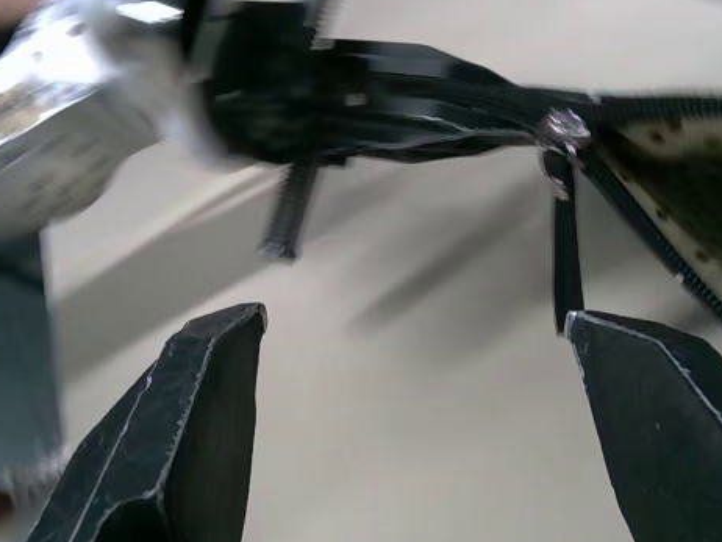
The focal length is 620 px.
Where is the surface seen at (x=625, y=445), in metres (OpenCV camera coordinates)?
(0.037, 0.024, 0.085)

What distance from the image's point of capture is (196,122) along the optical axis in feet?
0.724

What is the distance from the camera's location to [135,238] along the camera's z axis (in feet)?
1.182

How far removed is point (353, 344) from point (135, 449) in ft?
0.602

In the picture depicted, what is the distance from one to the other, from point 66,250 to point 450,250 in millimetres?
243

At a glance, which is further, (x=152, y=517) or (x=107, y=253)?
(x=107, y=253)

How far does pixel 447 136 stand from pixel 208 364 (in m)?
0.155

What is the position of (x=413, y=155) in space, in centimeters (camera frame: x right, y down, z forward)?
(2.0, -4.4, 23.6)

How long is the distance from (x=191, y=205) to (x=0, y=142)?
136mm

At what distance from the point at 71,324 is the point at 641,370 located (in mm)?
316

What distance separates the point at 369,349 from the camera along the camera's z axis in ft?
0.792

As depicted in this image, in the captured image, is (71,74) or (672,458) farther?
(71,74)

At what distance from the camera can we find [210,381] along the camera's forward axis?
73mm

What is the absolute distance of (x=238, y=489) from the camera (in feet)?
0.260

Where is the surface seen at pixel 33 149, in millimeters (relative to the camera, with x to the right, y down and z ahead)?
(-125, -47, 236)

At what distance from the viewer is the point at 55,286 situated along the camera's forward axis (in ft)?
1.174

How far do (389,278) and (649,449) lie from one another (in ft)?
0.610

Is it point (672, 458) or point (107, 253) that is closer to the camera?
point (672, 458)

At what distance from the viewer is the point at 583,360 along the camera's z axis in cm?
10.0

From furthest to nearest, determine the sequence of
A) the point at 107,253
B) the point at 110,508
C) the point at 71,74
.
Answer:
the point at 107,253
the point at 71,74
the point at 110,508

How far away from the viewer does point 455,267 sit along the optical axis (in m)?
0.255

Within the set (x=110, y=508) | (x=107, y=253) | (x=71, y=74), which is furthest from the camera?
(x=107, y=253)

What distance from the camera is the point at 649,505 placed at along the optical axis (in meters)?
0.079
